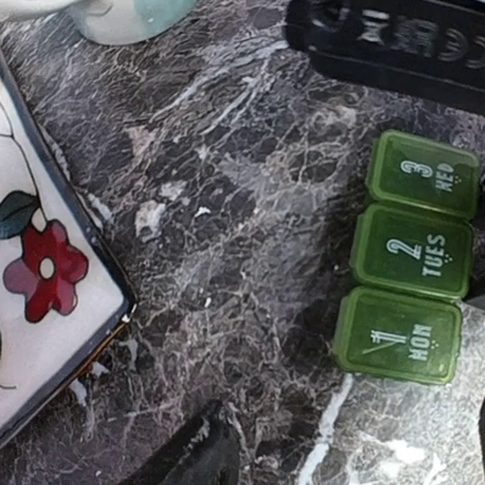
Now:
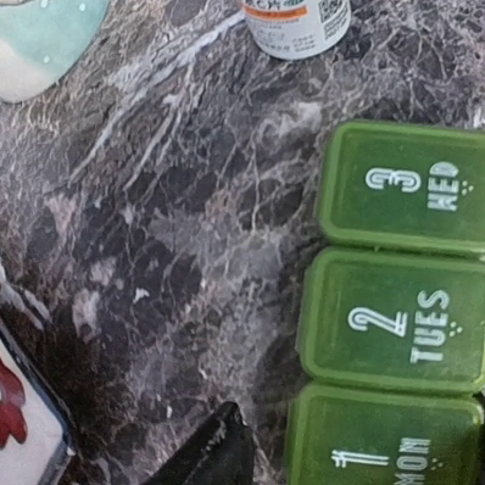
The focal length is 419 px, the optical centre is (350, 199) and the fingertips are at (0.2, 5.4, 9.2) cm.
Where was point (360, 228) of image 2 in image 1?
[395, 193]
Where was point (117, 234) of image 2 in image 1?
[190, 165]
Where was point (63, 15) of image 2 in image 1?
out of view
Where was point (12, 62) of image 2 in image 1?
[126, 14]
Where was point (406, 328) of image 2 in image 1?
[420, 254]
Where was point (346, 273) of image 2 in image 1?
[386, 218]
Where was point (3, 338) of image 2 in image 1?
[79, 221]
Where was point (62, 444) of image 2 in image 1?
[119, 312]
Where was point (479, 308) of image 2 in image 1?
[461, 248]
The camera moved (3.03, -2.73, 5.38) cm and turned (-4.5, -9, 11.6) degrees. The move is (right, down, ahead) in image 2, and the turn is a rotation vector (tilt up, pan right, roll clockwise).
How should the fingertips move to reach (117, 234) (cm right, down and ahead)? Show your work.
In image 1: (190, 165)
Lens distortion: too large to triangulate
Estimated depth ≈ 11.6 cm
Right of the camera ≈ -7.2 cm
Down from the camera ≈ 1.1 cm
From the fingertips = (right, down, depth) - fingertips = (-7.2, 1.1, 11.6) - (0.2, 5.4, 9.2) = (-7.4, -4.3, 2.4) cm
Would the fingertips close on that exact spot? no
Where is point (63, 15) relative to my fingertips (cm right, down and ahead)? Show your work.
In image 1: out of view, so can't triangulate
Estimated depth ≈ 11.5 cm
Right of the camera ≈ -10.2 cm
Down from the camera ≈ -6.6 cm
From the fingertips = (right, down, depth) - fingertips = (-10.2, -6.6, 11.5) - (0.2, 5.4, 9.2) = (-10.4, -12.0, 2.3) cm
Would the fingertips close on that exact spot? no
